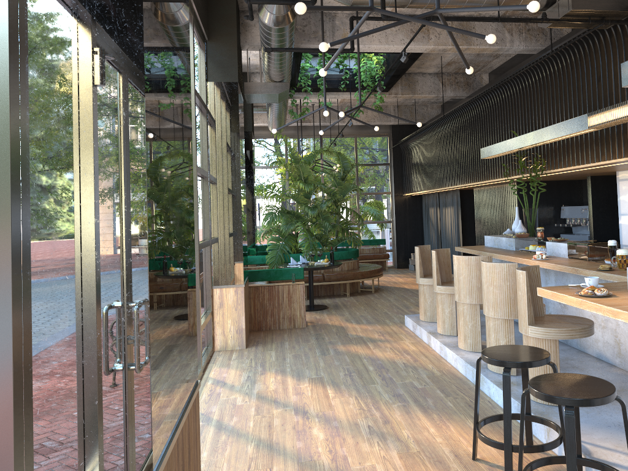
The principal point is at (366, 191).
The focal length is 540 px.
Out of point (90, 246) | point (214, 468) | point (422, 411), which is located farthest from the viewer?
point (422, 411)

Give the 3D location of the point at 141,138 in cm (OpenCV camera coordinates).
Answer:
(-74, -18, 179)

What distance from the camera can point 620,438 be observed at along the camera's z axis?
3368 mm

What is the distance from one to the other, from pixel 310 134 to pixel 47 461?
1355cm

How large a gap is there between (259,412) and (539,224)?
20.8 ft

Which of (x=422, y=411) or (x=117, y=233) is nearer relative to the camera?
(x=117, y=233)

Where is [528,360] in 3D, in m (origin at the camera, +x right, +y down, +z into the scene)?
(0.96, 0.99, 3.19)

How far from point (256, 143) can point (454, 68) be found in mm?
6250

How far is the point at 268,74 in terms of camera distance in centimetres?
747

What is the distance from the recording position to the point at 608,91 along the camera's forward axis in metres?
5.83

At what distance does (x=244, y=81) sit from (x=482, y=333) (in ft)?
22.7

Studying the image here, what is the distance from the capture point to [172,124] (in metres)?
2.26

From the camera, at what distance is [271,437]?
3936 mm

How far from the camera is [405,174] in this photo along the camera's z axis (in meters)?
15.1

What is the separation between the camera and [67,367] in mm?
1728

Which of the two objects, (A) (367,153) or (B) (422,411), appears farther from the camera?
(A) (367,153)

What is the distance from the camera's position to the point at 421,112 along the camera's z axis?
48.4 ft

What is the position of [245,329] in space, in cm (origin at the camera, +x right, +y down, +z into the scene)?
(-147, 168, 668)

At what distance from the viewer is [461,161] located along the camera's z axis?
10480 mm

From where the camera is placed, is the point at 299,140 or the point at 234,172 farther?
the point at 299,140

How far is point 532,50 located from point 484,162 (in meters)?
2.03

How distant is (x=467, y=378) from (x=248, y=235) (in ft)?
21.0

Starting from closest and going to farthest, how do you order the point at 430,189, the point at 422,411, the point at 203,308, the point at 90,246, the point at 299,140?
the point at 90,246
the point at 422,411
the point at 203,308
the point at 430,189
the point at 299,140
